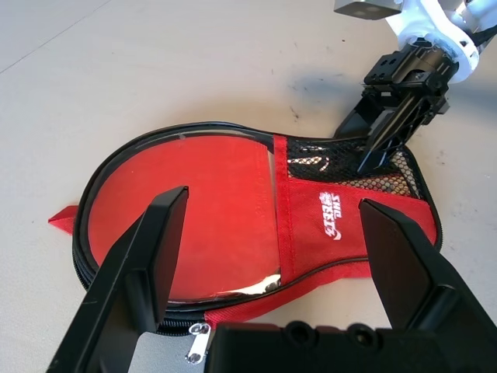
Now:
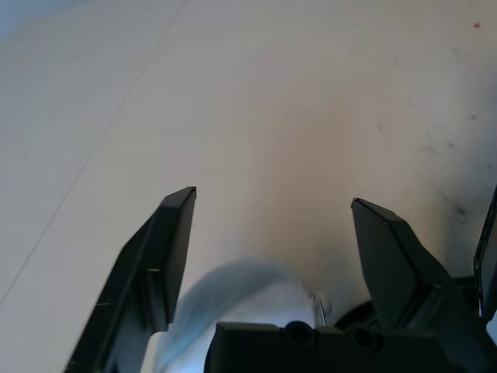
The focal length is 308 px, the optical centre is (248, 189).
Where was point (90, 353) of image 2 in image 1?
on the gripper
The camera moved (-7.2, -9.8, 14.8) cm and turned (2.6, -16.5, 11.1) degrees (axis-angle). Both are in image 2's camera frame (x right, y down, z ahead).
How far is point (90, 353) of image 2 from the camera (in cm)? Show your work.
Same point in image 1: it moves with the camera, so can't triangulate
Estimated depth ≈ 5.7 cm
